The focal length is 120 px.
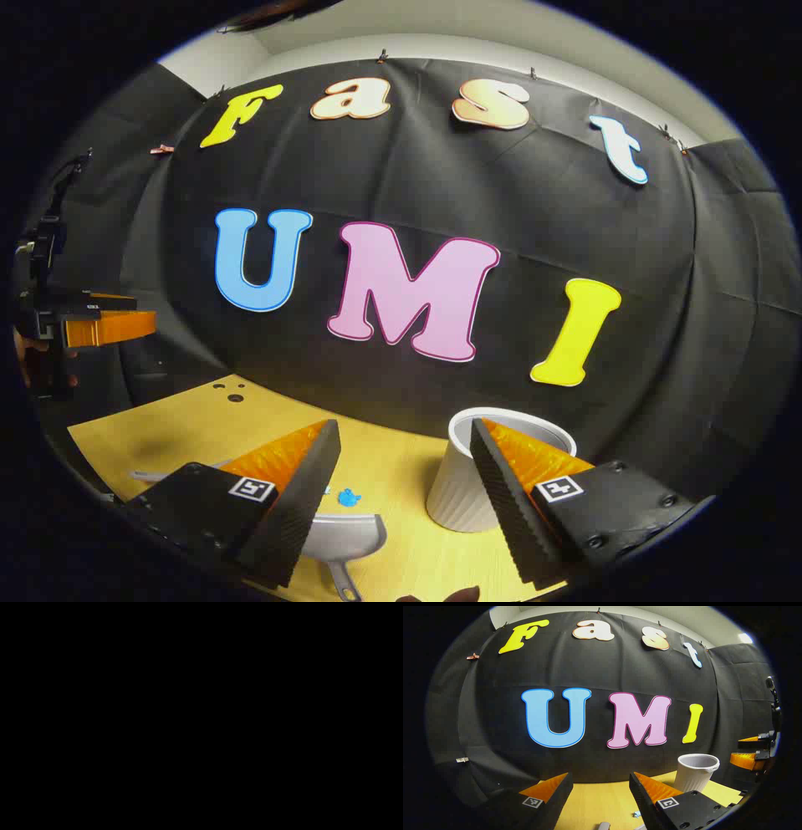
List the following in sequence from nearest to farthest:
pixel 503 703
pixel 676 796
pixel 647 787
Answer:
1. pixel 676 796
2. pixel 647 787
3. pixel 503 703

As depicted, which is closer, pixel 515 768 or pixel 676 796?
pixel 676 796

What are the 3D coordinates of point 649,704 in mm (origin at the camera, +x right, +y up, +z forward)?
(222, 71, 530)

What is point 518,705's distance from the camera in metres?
0.449

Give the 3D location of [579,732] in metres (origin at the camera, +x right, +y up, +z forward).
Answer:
(-0.098, -0.071, 0.492)

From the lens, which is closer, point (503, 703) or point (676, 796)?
point (676, 796)

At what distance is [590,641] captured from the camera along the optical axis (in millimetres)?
518

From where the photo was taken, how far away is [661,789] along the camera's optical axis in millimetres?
83

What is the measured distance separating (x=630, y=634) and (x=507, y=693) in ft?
2.562

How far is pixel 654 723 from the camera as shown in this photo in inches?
21.17

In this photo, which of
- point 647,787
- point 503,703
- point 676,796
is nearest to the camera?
point 676,796

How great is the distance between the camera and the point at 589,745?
0.510 meters

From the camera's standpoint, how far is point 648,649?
0.547m

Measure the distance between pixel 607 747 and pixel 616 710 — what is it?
0.187 meters

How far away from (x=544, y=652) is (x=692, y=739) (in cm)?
102.5

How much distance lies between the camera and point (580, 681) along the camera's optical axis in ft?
1.638

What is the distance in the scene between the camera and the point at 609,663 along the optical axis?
0.520 metres

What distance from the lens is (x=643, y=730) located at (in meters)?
0.533

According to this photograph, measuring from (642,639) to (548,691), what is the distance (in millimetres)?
639

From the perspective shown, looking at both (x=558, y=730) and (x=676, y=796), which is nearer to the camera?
(x=676, y=796)

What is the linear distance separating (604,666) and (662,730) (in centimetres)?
45.6

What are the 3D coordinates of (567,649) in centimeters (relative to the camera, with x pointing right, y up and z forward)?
(-17.4, 39.6, 49.3)

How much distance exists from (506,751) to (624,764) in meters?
0.630
